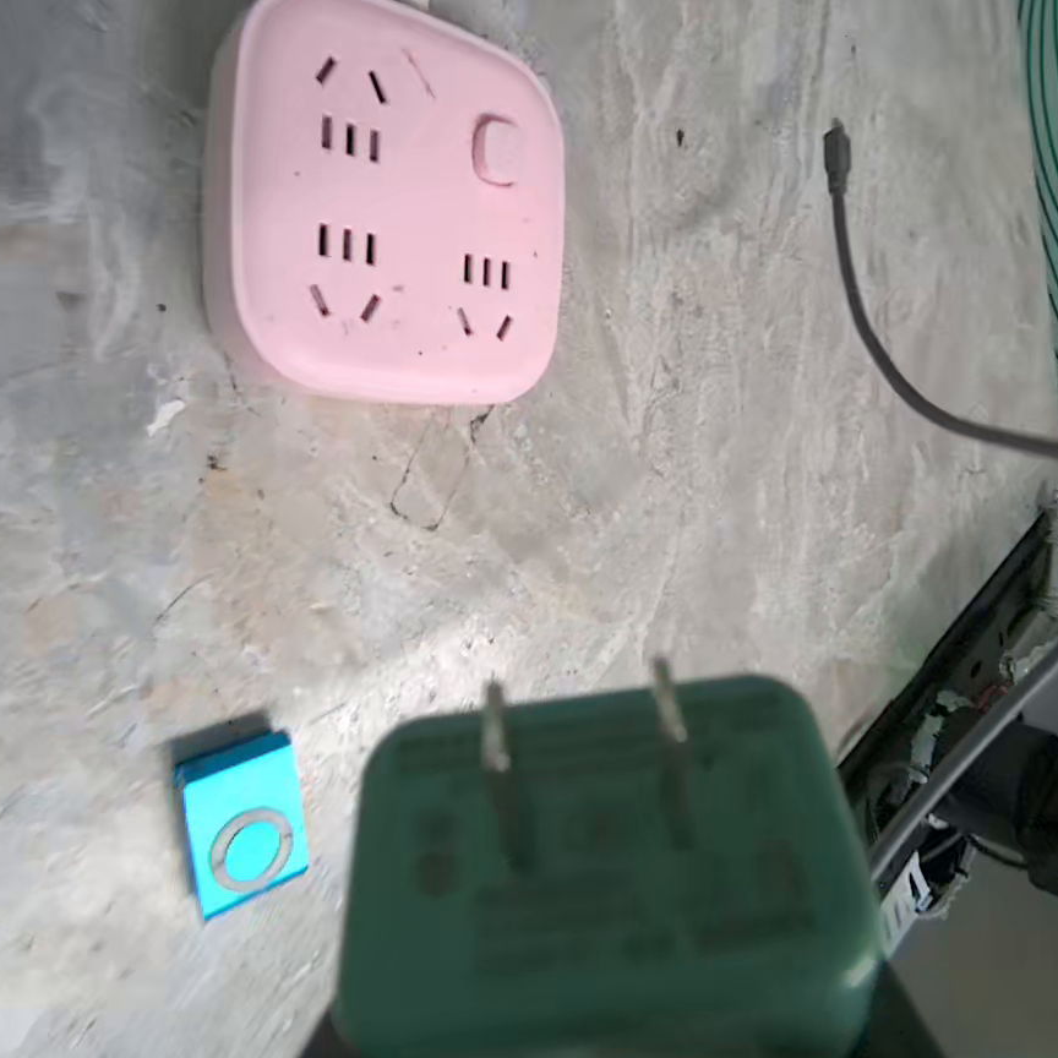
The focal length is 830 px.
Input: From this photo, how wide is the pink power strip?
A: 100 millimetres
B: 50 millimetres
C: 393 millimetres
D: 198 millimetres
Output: A
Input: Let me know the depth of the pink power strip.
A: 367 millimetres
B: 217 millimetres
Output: B
